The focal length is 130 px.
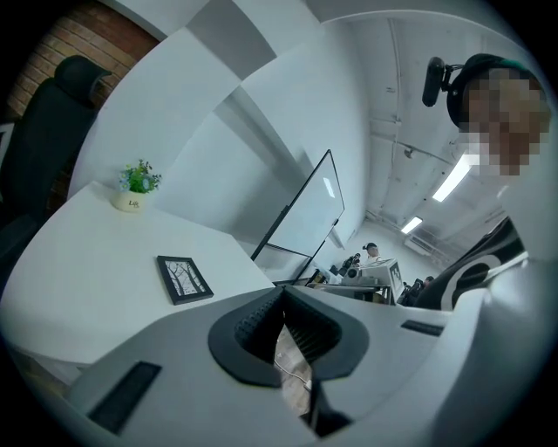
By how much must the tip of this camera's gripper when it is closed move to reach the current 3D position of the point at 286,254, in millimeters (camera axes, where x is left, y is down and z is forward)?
(-75, 419, 1794)

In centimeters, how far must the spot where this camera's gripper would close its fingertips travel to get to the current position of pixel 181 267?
36.3

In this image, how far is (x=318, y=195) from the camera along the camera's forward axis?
3.764 ft

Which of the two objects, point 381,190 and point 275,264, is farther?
point 381,190

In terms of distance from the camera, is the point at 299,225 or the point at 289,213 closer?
the point at 289,213

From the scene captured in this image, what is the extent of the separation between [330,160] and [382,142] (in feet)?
5.491

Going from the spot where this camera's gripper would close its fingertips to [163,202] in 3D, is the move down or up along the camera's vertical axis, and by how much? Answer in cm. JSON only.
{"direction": "up", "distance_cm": 17.3}

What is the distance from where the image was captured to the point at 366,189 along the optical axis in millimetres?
2957

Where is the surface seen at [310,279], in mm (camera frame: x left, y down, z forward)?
(-653, 1247, 2685)

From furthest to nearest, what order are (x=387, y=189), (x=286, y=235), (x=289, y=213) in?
(x=387, y=189) → (x=286, y=235) → (x=289, y=213)

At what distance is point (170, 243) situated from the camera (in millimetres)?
371

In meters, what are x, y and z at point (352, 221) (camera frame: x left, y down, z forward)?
(-1.932, -0.034, 3.272)

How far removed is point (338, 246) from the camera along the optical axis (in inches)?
157.11

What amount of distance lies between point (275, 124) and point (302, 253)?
1321 millimetres

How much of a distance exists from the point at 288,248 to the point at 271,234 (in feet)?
1.143

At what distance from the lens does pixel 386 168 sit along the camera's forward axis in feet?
6.929

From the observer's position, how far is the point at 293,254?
80.72 inches

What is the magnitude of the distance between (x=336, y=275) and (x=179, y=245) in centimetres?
252.0

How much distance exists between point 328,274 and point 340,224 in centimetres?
112.9

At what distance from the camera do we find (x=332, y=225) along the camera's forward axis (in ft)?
5.972

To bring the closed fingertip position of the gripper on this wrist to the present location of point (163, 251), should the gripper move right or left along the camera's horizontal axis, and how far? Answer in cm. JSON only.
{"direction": "left", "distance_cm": 36.2}

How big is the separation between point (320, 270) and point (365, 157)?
218.9 centimetres

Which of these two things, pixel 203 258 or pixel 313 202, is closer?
pixel 203 258

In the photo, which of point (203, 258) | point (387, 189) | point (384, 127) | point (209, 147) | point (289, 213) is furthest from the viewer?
point (387, 189)

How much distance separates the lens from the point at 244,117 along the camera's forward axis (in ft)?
2.257

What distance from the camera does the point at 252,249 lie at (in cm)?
134.6

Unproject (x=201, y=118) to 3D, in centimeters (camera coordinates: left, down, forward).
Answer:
(34.0, -44.9, 42.5)
